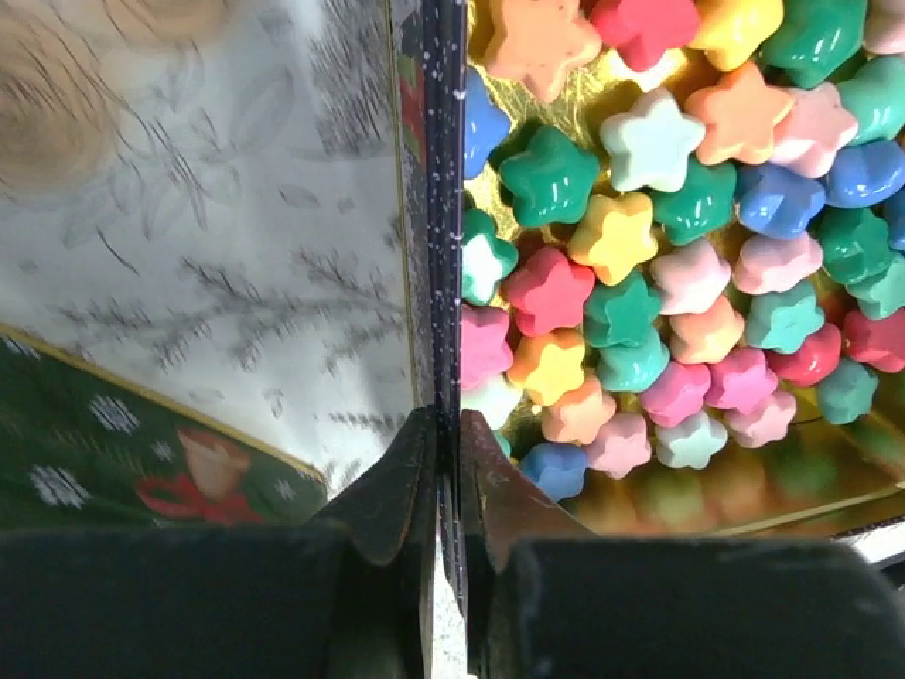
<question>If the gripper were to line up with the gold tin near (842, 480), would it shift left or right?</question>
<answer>Right.</answer>
